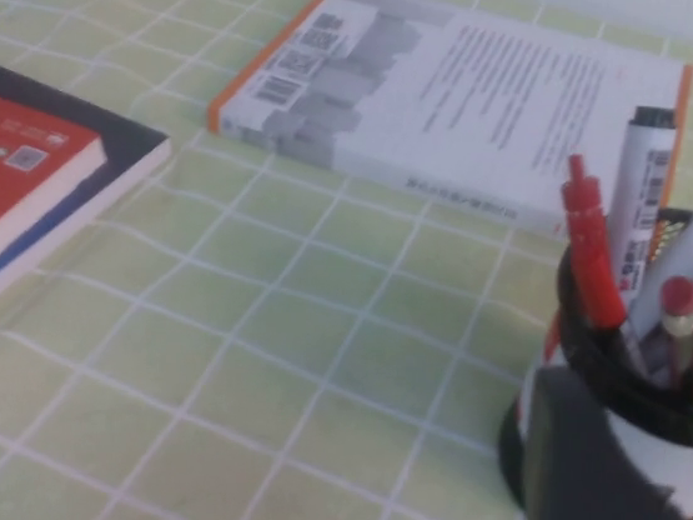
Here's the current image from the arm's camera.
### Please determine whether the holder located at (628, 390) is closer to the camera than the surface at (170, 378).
Yes.

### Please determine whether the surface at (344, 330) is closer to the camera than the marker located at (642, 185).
No.

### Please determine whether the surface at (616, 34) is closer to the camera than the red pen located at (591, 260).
No.

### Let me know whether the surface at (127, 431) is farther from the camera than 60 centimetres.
No.

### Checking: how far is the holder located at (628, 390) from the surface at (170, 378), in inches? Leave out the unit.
7.4

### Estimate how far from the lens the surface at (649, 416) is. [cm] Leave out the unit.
22.4

